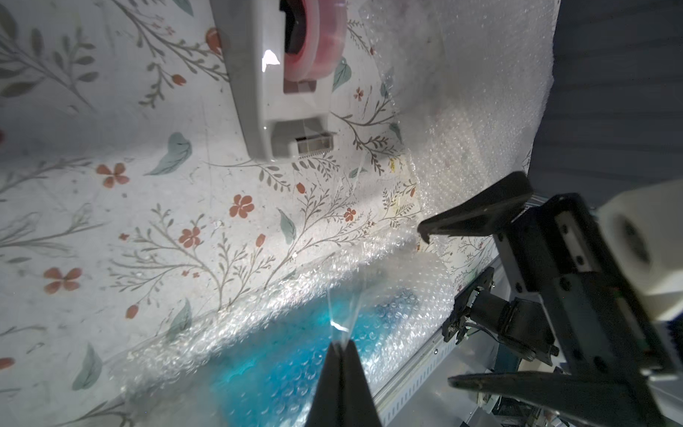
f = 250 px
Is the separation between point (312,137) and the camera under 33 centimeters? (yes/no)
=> Yes.
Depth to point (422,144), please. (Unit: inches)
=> That's 11.5 inches.
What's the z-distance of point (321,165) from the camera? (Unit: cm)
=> Depth: 20.8 centimeters.
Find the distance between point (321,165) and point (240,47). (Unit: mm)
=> Estimated: 97 millimeters.
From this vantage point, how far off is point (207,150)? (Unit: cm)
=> It's 15.2 centimeters away.
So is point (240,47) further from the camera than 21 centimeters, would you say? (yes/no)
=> No.
